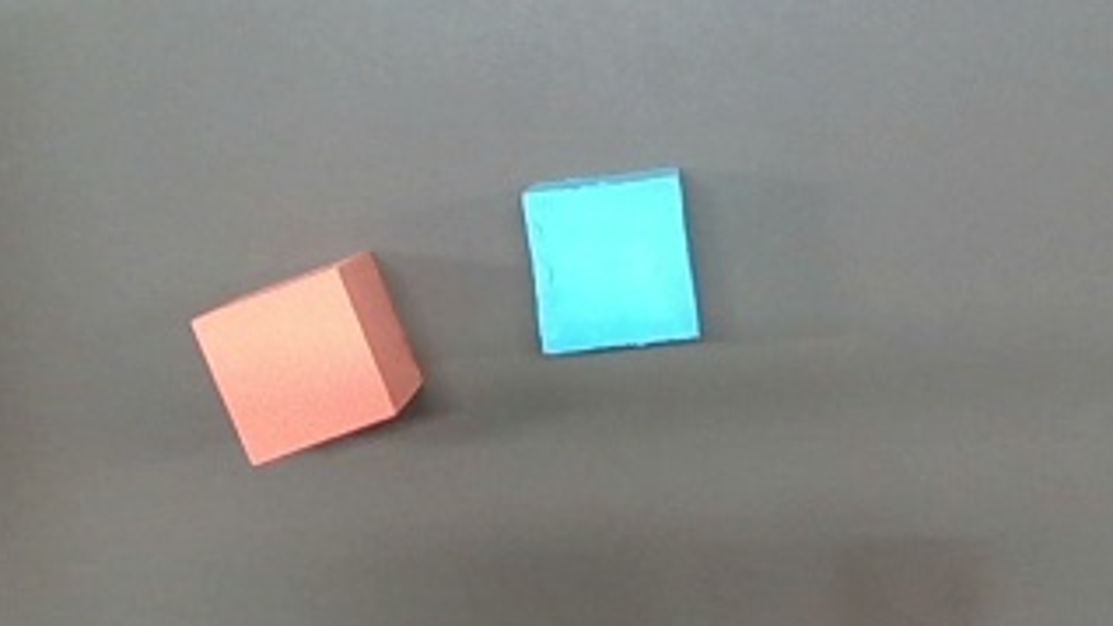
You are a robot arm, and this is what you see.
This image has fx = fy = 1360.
What's the distance from my viewpoint to the grainy sky-blue foam cube at pixel [614, 271] (cm)? Use a full sentence. -> Seen from the camera, the grainy sky-blue foam cube at pixel [614, 271] lies at a depth of 49.7cm.
Range to the orange cube at pixel [309, 358] (cm)? Use a full sentence. -> The orange cube at pixel [309, 358] is at a depth of 50.0cm.
width of the grainy sky-blue foam cube at pixel [614, 271] (cm)? Use a full sentence. -> To grasp the grainy sky-blue foam cube at pixel [614, 271], the gripper must open about 5.6cm.
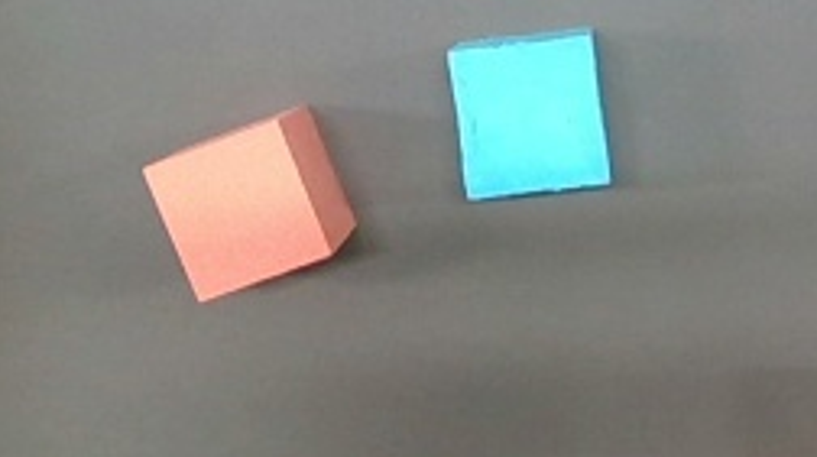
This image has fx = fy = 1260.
What's the distance from my viewpoint to the orange cube at pixel [251, 199] (cm)? Use a full sentence. -> Seen from the camera, the orange cube at pixel [251, 199] lies at a depth of 50.3cm.
Range to the grainy sky-blue foam cube at pixel [533, 131] (cm)? Use a full sentence. -> The grainy sky-blue foam cube at pixel [533, 131] is at a depth of 50.1cm.
